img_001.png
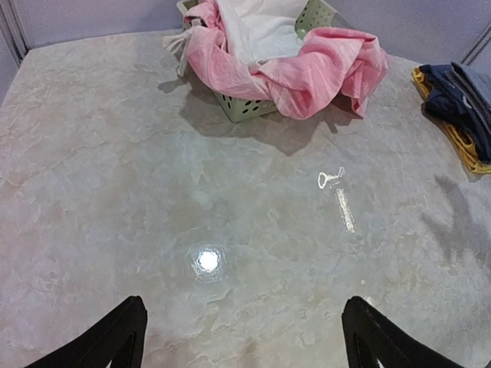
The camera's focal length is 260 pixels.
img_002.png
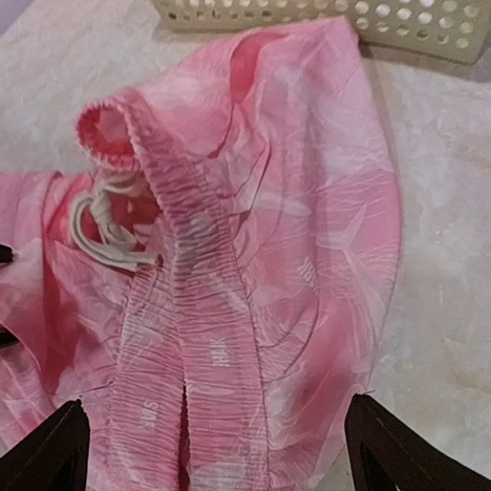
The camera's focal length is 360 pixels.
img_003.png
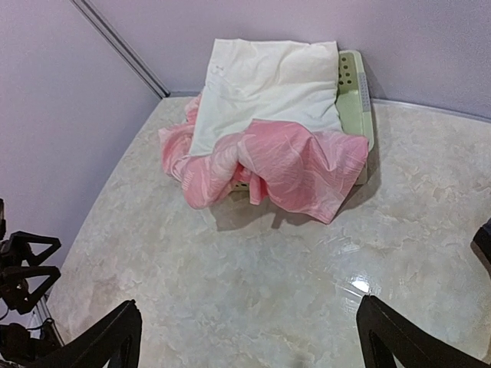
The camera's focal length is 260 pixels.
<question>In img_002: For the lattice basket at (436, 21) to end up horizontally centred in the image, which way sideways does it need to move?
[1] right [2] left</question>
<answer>2</answer>
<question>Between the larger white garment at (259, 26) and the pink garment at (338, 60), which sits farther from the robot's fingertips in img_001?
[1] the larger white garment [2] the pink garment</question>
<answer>1</answer>
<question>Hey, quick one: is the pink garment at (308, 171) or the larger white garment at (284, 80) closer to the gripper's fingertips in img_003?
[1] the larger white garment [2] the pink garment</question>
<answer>2</answer>
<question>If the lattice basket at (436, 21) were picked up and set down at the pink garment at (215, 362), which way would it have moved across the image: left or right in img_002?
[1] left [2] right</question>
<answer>1</answer>
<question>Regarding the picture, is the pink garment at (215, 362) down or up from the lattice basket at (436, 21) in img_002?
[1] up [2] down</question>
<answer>2</answer>
